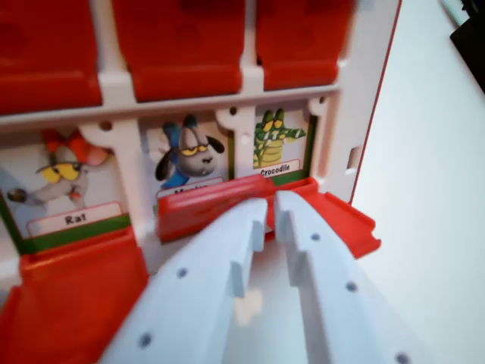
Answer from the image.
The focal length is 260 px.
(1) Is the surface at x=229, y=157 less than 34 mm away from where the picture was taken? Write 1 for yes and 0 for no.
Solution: 0
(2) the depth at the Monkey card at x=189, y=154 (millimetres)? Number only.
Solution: 77
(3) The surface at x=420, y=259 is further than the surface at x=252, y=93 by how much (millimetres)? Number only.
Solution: 58
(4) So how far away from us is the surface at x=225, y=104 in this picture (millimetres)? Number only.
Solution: 67
